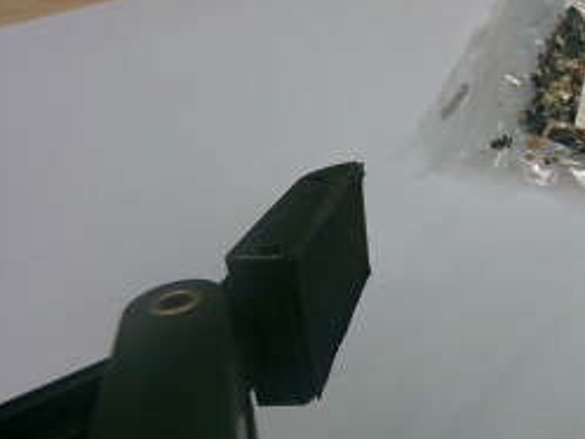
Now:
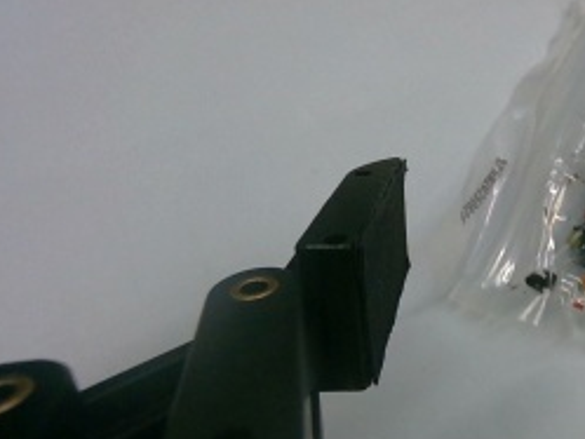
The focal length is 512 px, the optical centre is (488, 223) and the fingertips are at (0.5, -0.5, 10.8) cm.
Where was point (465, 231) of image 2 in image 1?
[446, 125]
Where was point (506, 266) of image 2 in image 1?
[477, 141]
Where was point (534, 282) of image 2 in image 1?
[497, 145]
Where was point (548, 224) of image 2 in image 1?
[502, 111]
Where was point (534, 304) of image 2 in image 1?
[499, 157]
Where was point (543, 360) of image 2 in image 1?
[511, 193]
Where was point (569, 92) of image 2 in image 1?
[509, 35]
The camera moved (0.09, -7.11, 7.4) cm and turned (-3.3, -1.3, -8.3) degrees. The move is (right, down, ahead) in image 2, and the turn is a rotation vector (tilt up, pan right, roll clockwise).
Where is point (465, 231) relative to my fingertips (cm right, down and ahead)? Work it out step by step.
In image 1: (446, 125)
Lens distortion: small
With the camera's turn undone = (446, 125) rotated by (3.3, 1.3, 8.3) degrees = (474, 90)
Shift in y = 90 - 231 = -141 px
Pixels from centre = 90 - 223 = -133 px
Depth = (focal length * move down - pixels from centre * move ahead) / shift = (512 * (-7.11) - (-133) * 7.4) / (-141) = (-3640.32 - (-984.2)) / (-141) = -2656.12 / (-141) = 18.8 cm
Right of the camera = (x - centre x) * depth / focal length = (465 - 488) * 18.8 / 512 = -0.8 cm
Down from the camera = (y - centre y) * depth / focal length = (231 - 223) * 18.8 / 512 = 0.3 cm
Offset = (right, down, depth) - fingertips = (-0.8, 0.3, 18.8) - (0.5, -0.5, 10.8) = (-1.3, 0.8, 8.0) cm
Is that point where the fingertips would close? no
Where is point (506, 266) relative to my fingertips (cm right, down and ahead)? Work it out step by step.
In image 1: (477, 141)
Lens distortion: small
With the camera's turn undone = (477, 141) rotated by (3.3, 1.3, 8.3) degrees = (503, 111)
Shift in y = 111 - 266 = -155 px
Pixels from centre = 111 - 223 = -112 px
Depth = (focal length * move down - pixels from centre * move ahead) / shift = (512 * (-7.11) - (-112) * 7.4) / (-155) = (-3640.32 - (-828.8)) / (-155) = -2811.52 / (-155) = 18.1 cm
Right of the camera = (x - centre x) * depth / focal length = (506 - 488) * 18.1 / 512 = 0.6 cm
Down from the camera = (y - centre y) * depth / focal length = (266 - 223) * 18.1 / 512 = 1.5 cm
Offset = (right, down, depth) - fingertips = (0.6, 1.5, 18.1) - (0.5, -0.5, 10.8) = (0.1, 2.0, 7.3) cm
Is that point where the fingertips would close? no
